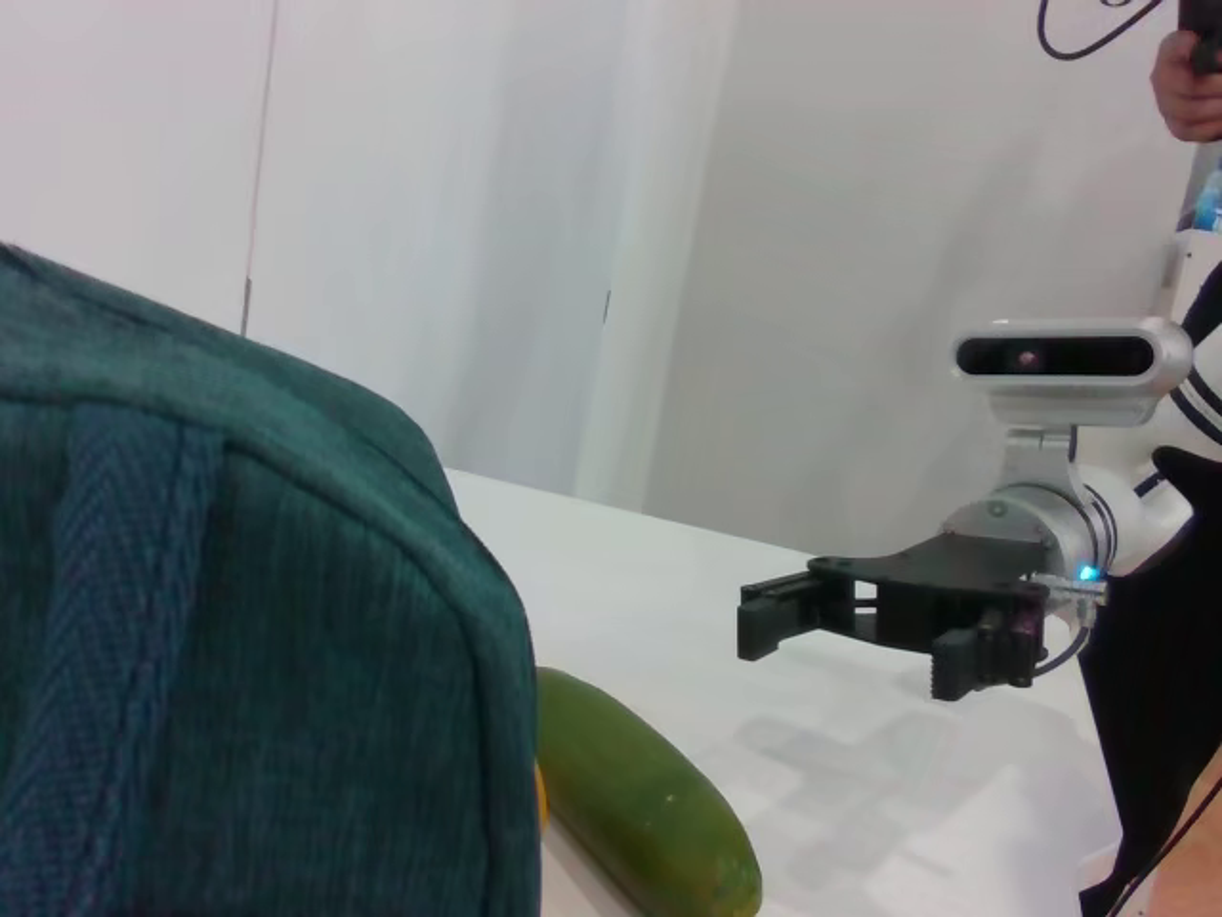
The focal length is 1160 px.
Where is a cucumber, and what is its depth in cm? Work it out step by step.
Position in the image: (640, 805)
Edges: (585, 848), (684, 758)
Apparent size = √((684 − 585)² + (848 − 758)²) = 134 px
Physical size ≈ 4.8 cm
Depth = focal length × physical size / apparent size = 1160 × 4.8 / 134 = 41.6 cm
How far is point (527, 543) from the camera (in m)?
0.789
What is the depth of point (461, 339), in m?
1.068
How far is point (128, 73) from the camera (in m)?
0.628
